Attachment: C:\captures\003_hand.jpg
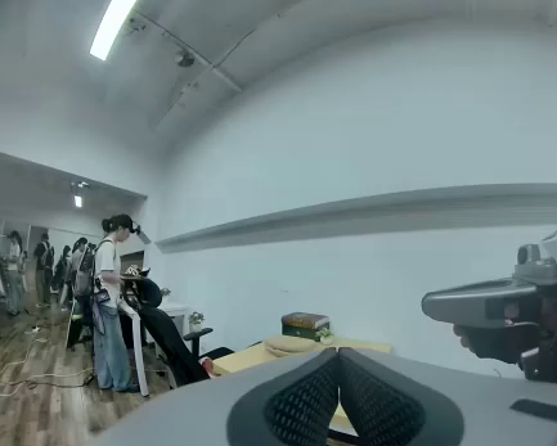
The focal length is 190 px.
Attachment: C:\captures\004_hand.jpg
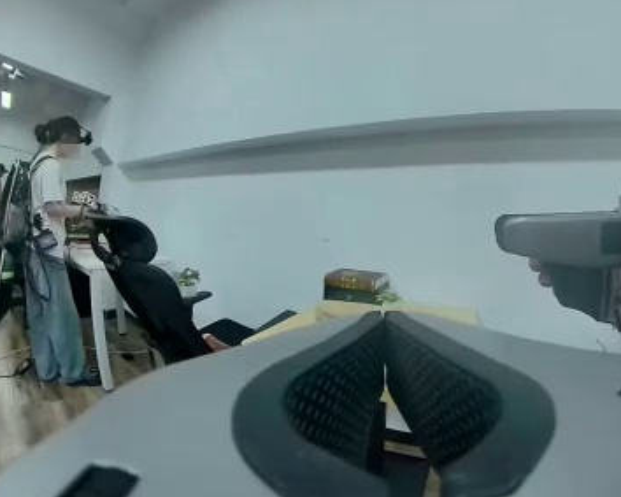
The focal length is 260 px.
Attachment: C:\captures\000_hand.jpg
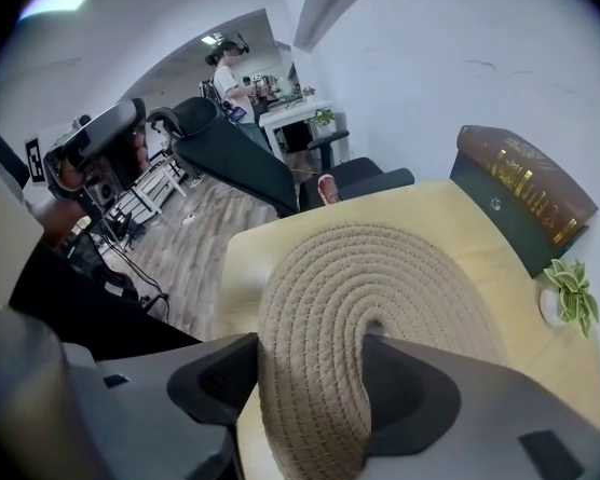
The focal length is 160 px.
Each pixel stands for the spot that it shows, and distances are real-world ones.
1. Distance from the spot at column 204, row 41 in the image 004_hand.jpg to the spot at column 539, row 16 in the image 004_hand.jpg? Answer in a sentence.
The segment joining the spot at column 539, row 16 in the image 004_hand.jpg and the spot at column 204, row 41 in the image 004_hand.jpg has a length of 2135 millimetres.
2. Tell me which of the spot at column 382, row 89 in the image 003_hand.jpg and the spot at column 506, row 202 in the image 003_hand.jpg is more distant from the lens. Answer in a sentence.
Out of the spot at column 382, row 89 in the image 003_hand.jpg and the spot at column 506, row 202 in the image 003_hand.jpg, the one further from the camera is the spot at column 382, row 89 in the image 003_hand.jpg.
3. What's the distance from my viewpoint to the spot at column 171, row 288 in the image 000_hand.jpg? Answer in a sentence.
The spot at column 171, row 288 in the image 000_hand.jpg lies at roughly 1353 millimetres from the camera.
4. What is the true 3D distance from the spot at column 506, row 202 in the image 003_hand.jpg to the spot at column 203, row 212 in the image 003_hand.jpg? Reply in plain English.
Straight-line distance, the spot at column 506, row 202 in the image 003_hand.jpg to the spot at column 203, row 212 in the image 003_hand.jpg: 2199 millimetres.
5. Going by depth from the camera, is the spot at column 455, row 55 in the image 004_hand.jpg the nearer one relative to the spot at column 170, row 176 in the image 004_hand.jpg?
yes
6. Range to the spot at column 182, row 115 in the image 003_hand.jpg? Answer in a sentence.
The camera is separated from the spot at column 182, row 115 in the image 003_hand.jpg by 2571 millimetres.
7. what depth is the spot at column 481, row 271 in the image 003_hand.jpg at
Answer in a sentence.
The z-distance from the camera to the spot at column 481, row 271 in the image 003_hand.jpg is 565 millimetres.
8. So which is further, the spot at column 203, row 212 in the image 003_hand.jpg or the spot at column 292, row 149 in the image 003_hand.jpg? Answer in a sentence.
Comparing the spot at column 203, row 212 in the image 003_hand.jpg with the spot at column 292, row 149 in the image 003_hand.jpg, the object at greater depth is the spot at column 203, row 212 in the image 003_hand.jpg.
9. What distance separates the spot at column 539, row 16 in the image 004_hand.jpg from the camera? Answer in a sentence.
Measured from the camera, the spot at column 539, row 16 in the image 004_hand.jpg is 519 millimetres away.
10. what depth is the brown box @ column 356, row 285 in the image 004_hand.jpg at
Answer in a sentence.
The camera's distance to the brown box @ column 356, row 285 in the image 004_hand.jpg comes out to 1041 millimetres.
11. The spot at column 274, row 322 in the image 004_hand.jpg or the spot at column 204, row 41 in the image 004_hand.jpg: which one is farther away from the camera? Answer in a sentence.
In terms of distance to the camera, between the spot at column 274, row 322 in the image 004_hand.jpg and the spot at column 204, row 41 in the image 004_hand.jpg the larger belongs to the spot at column 204, row 41 in the image 004_hand.jpg.
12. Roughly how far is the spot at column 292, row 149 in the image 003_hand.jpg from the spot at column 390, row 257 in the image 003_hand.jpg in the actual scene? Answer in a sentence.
Measured point to point, the spot at column 292, row 149 in the image 003_hand.jpg and the spot at column 390, row 257 in the image 003_hand.jpg are 930 millimetres apart.
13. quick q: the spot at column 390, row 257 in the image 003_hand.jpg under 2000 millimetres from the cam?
yes
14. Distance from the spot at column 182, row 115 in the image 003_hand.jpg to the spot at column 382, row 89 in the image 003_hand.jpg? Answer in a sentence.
The spot at column 182, row 115 in the image 003_hand.jpg lies at a distance from the spot at column 382, row 89 in the image 003_hand.jpg of about 2572 millimetres.
